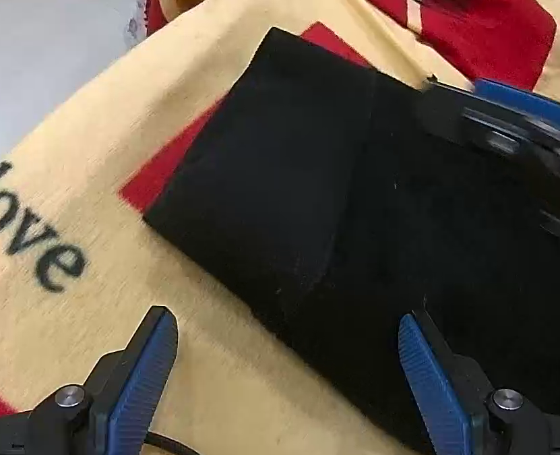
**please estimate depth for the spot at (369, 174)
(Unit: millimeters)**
~157 millimeters

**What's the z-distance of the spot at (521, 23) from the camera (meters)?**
~0.273 meters

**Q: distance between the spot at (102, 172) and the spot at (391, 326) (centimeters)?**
~11.4 centimeters

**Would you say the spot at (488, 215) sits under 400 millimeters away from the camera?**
yes

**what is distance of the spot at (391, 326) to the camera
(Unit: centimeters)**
~13.7 centimeters

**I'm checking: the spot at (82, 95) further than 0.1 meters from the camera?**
yes

